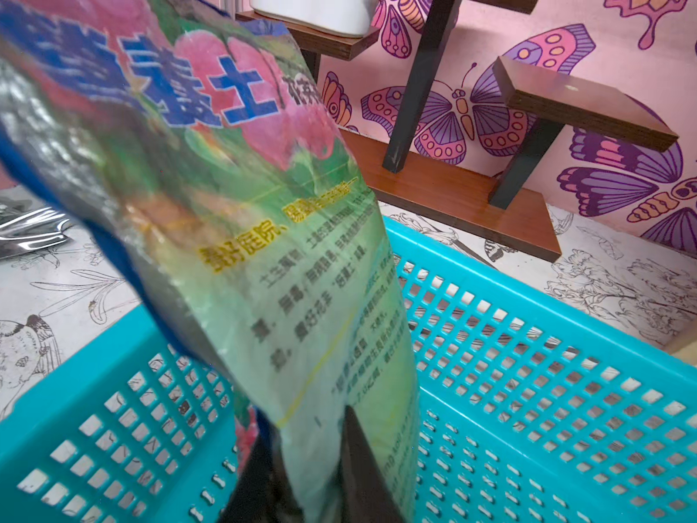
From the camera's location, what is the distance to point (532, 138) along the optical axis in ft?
1.277

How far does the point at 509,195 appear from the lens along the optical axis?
43.9 cm

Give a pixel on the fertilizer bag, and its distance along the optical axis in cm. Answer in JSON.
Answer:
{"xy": [220, 203], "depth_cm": 7.2}

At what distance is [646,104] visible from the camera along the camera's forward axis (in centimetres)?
45.6

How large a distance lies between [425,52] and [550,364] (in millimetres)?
330

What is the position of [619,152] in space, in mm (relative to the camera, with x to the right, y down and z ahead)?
(403, -153, 494)

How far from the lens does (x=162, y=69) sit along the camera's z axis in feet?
0.250

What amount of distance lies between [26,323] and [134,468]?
0.155 meters

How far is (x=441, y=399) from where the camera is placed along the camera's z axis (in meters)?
0.248

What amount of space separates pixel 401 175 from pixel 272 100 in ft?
1.192

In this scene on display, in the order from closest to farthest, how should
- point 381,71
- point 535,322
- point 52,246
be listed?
point 535,322 → point 52,246 → point 381,71

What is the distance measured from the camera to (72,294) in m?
0.223

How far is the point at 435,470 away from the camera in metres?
0.212

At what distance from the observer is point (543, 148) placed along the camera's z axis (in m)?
0.393

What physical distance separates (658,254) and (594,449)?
0.407m

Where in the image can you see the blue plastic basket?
(536, 289)

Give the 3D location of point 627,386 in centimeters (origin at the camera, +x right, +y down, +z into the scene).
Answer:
(18.8, 8.0, 22.7)

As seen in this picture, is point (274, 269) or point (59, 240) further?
point (59, 240)

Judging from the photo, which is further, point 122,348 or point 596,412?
point 596,412
